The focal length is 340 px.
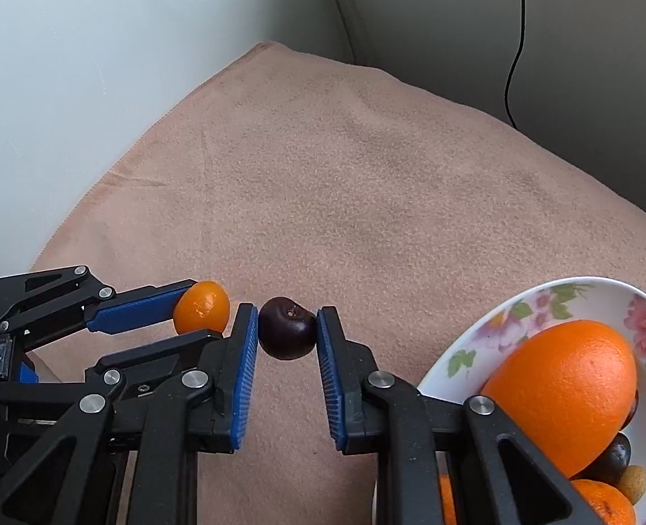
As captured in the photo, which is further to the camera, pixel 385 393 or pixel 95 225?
pixel 95 225

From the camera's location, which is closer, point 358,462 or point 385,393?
point 385,393

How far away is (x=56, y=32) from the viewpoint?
0.171m

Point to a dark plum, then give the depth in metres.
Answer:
(288, 328), 0.121 metres

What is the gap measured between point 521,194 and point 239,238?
0.190m

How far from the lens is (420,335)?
0.168 m

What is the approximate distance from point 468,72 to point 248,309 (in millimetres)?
368

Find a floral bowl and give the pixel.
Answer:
(570,293)

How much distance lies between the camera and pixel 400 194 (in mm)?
204

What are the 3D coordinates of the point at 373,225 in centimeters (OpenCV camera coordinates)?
(3.1, -2.2, 20.2)

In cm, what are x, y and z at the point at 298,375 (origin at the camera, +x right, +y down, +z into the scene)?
(-1.2, 6.2, 17.7)

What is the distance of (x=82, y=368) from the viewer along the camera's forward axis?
20.9 cm

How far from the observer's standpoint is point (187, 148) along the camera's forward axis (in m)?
0.286

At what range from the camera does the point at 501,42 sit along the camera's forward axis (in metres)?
0.249

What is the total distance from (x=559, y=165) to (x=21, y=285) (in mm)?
340

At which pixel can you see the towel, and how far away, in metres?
[363, 170], 0.222 metres

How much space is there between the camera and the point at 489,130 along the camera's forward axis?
0.677 ft

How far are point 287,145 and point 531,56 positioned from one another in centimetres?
26.1

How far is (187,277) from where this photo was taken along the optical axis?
0.222 meters

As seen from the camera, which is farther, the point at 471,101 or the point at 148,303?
the point at 471,101
